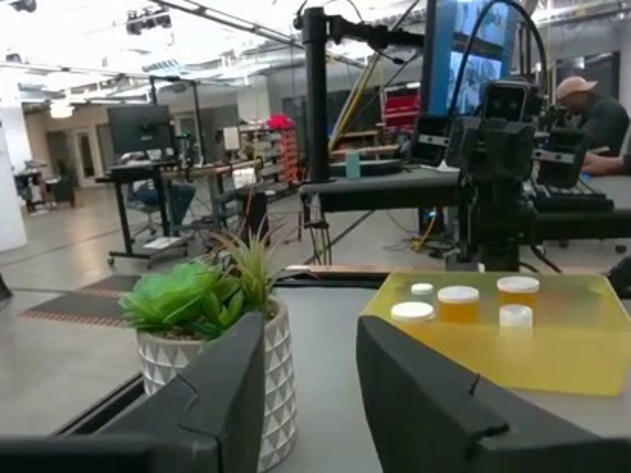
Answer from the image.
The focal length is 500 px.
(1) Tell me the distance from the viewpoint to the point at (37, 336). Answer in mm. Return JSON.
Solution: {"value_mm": 2935}
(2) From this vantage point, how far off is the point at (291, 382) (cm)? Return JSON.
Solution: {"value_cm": 42.1}
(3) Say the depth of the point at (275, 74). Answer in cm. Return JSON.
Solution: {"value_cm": 531.9}
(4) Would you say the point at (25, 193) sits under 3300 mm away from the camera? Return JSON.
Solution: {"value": false}
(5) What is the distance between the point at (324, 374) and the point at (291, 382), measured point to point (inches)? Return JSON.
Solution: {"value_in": 5.6}
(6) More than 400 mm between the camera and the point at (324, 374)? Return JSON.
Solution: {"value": true}
